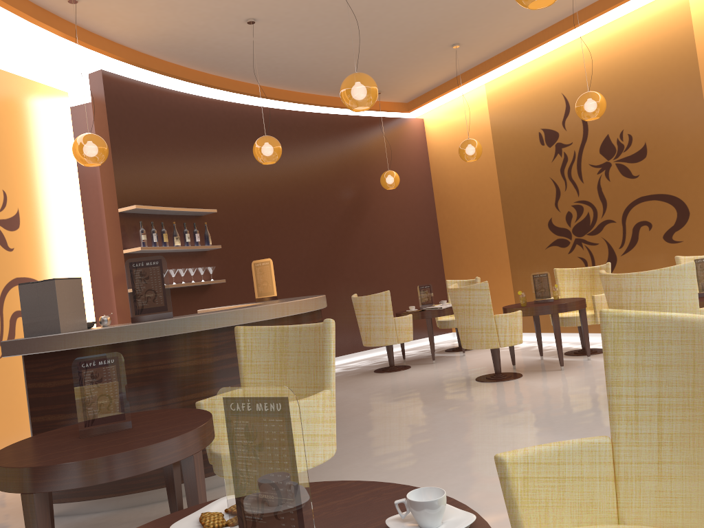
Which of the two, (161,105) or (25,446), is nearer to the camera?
(25,446)

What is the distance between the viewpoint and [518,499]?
5.20ft

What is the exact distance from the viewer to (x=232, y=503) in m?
1.17

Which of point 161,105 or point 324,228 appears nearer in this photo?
point 161,105

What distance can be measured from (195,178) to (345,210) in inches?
102

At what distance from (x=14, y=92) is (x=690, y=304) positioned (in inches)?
259

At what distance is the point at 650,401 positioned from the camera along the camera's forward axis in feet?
5.20

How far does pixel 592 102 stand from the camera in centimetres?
606

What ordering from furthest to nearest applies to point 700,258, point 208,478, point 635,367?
1. point 700,258
2. point 208,478
3. point 635,367

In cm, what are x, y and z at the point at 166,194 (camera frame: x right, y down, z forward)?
(-219, -81, 718)

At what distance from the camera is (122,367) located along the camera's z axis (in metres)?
2.64

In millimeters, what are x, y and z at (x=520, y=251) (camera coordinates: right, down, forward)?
(2458, -186, 8915)

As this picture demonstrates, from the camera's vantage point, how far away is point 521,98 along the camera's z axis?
862 centimetres

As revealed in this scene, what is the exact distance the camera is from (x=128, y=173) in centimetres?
672

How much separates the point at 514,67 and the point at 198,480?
305 inches

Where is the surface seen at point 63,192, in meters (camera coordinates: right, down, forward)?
(-3.23, -0.80, 6.84)

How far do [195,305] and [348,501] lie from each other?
20.4ft

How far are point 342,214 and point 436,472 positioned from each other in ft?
20.2

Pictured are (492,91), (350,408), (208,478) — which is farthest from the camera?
(492,91)

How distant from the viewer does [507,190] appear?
901cm

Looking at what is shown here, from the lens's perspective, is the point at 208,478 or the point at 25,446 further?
the point at 208,478

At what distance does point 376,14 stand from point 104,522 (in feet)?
17.9

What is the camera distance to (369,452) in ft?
13.8
